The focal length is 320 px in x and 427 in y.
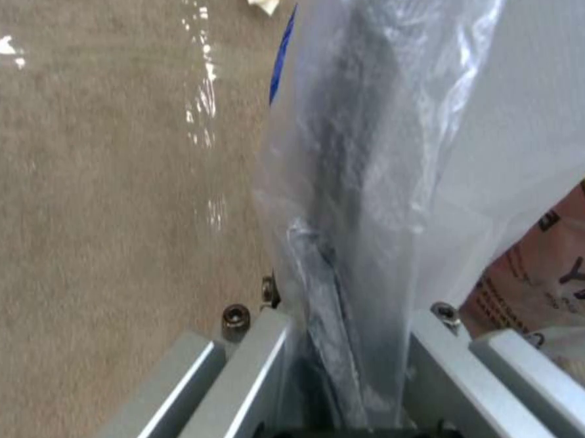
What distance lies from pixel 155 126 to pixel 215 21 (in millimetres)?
153

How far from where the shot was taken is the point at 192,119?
42.1cm

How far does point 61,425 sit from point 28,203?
17.7 centimetres

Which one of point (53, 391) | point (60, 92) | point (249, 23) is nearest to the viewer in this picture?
point (53, 391)

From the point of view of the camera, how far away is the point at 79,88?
0.379m

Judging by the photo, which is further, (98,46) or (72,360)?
(98,46)

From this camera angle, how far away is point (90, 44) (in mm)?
395

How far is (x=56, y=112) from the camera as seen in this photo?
36.5cm

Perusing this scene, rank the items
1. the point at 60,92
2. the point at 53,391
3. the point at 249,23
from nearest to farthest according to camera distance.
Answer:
the point at 53,391 < the point at 60,92 < the point at 249,23

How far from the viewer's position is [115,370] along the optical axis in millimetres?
332

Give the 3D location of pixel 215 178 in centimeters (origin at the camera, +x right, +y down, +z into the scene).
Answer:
(-10.0, -4.0, 41.6)

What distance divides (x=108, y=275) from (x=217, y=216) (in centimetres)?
13.3

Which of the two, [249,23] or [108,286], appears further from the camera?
[249,23]

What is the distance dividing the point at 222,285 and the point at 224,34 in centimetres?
27.3

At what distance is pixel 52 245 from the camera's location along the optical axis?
336mm

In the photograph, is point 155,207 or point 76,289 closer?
point 76,289

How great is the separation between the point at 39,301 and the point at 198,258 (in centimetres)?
16.3

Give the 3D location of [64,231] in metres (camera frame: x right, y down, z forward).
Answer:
(-0.250, 0.011, 0.343)

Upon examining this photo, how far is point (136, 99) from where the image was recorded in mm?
401

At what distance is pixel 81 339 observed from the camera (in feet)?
1.075

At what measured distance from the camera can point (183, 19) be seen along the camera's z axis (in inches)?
17.53

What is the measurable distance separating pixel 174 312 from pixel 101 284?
0.265 ft

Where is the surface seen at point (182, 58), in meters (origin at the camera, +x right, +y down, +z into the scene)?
(-0.151, -0.165, 0.434)
